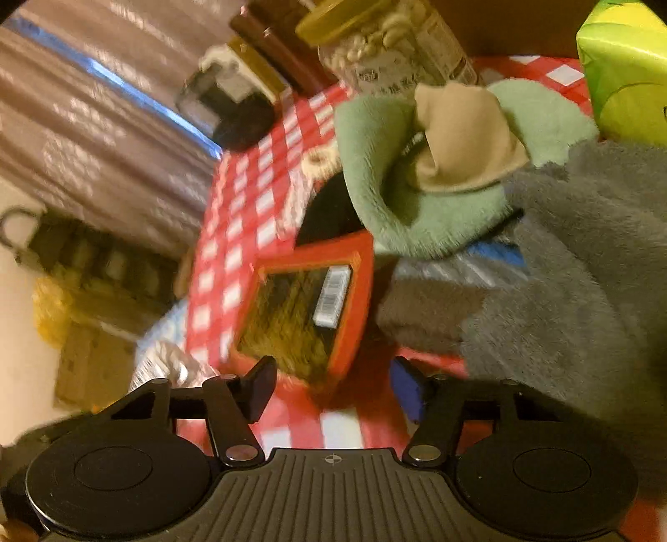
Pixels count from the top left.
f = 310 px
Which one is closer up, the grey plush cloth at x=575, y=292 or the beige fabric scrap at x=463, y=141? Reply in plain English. Looks like the grey plush cloth.
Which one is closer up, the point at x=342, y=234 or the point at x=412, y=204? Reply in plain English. Looks like the point at x=412, y=204.
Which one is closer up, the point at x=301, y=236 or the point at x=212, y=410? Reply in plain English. Looks like the point at x=212, y=410.
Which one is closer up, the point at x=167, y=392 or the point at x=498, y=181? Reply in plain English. Looks like the point at x=167, y=392.
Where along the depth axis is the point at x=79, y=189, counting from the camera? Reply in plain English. Maybe 55.4 in.
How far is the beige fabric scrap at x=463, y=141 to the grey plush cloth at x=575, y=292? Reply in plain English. The distance is about 3.7 in.
